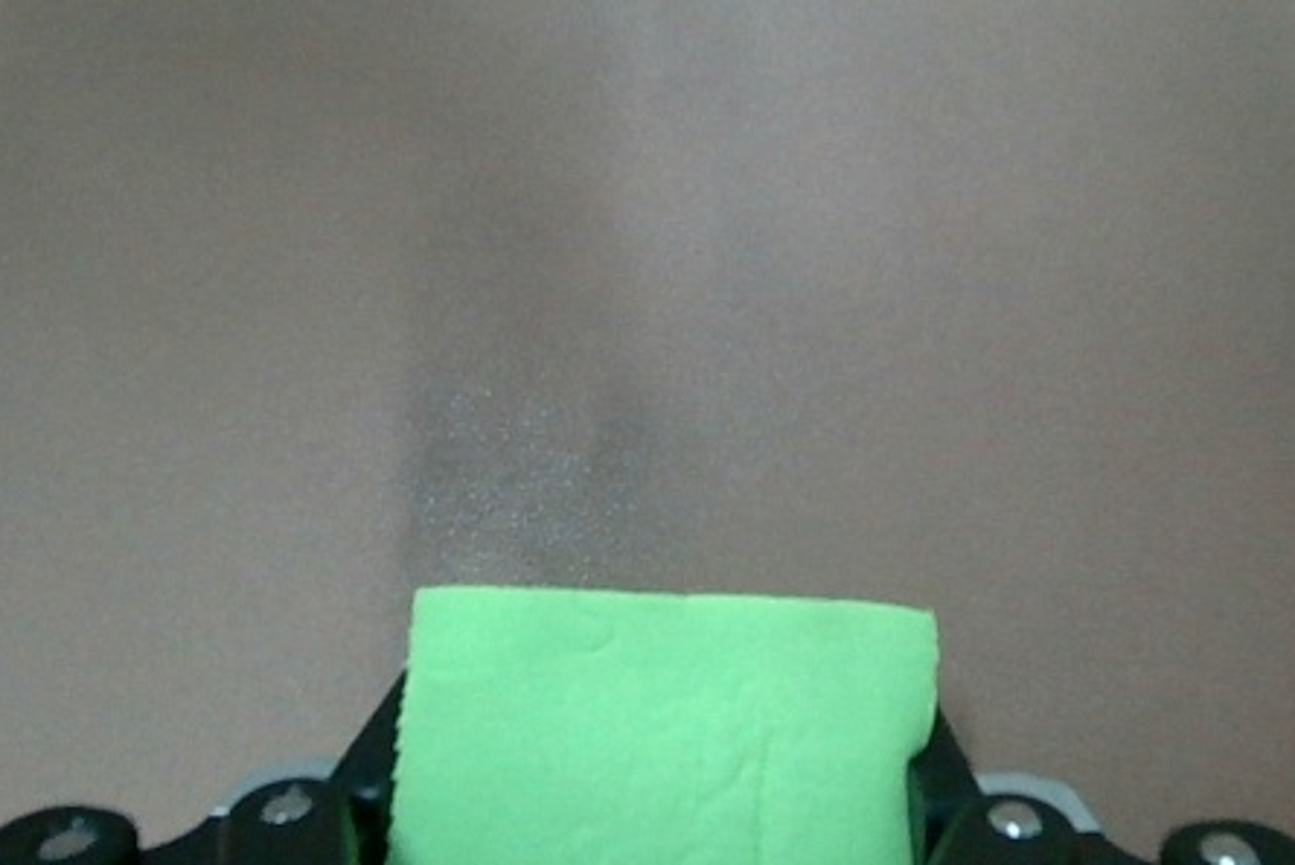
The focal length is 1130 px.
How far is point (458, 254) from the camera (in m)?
0.21
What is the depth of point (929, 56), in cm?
22.4
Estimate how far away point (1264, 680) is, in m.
0.18
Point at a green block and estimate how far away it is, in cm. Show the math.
Position in the image: (650, 784)
Edges: (398, 792), (907, 812)
Span in the image = √((907 - 398)² + (812 - 792)²) = 509 px
True span ≈ 5.5 cm
Depth = focal length · true span / span in the image = 1130 · 5.5 / 509 = 12.2 cm
